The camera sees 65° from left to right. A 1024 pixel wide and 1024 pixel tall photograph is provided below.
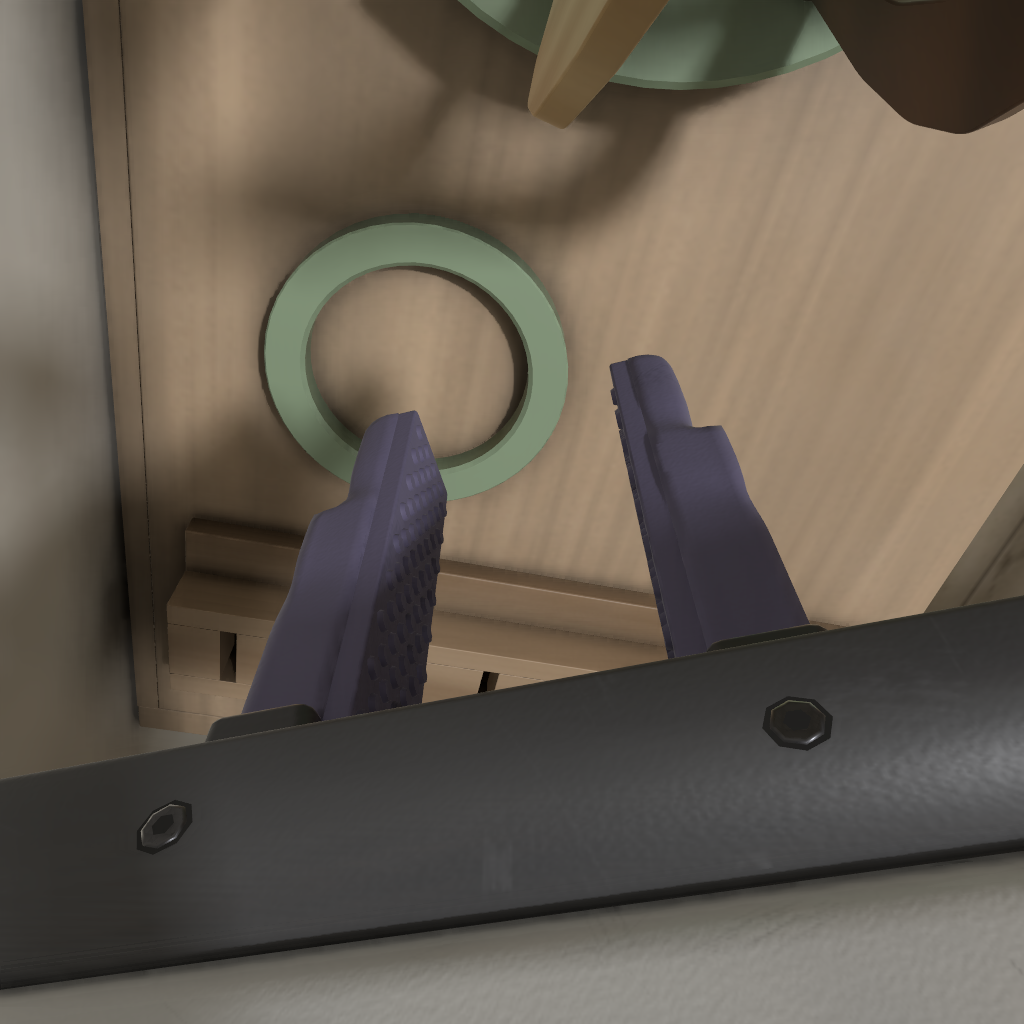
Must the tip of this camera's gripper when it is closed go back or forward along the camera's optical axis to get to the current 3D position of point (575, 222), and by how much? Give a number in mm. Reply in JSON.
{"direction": "forward", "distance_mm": 111}

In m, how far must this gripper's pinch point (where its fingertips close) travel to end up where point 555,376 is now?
0.134

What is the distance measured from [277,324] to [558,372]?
9.7cm

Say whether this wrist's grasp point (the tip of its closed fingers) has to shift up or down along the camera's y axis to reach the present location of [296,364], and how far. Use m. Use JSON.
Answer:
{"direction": "up", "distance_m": 0.036}

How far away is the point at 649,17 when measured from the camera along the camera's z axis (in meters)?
0.094

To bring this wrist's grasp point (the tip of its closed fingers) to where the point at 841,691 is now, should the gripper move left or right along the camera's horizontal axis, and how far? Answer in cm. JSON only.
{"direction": "right", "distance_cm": 2.2}

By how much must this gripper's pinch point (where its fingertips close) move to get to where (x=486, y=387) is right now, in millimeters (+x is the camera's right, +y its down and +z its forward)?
(-12, -31, 145)

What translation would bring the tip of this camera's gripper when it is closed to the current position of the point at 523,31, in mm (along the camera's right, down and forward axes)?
(1, -105, 49)

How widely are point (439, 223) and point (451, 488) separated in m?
0.098

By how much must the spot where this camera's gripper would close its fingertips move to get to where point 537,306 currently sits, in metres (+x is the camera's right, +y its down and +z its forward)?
(0.006, -0.053, 0.115)

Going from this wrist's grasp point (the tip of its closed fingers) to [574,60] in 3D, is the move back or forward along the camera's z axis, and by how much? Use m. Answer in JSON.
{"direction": "back", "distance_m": 0.043}

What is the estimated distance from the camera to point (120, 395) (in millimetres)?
299

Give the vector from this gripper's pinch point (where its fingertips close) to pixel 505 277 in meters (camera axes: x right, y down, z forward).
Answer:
(-0.004, -0.061, 0.109)

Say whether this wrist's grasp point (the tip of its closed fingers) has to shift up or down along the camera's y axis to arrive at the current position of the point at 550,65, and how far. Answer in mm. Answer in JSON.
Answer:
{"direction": "up", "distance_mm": 61}

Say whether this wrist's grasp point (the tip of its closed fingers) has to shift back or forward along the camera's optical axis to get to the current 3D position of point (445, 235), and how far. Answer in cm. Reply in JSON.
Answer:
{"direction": "forward", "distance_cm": 10.2}

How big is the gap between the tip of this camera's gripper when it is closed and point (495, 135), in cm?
14.0

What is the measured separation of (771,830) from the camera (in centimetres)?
5.2

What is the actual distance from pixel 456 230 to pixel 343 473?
101 mm

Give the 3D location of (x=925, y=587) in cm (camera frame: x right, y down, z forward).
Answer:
(18.1, 3.3, 35.1)

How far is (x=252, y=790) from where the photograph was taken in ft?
0.217
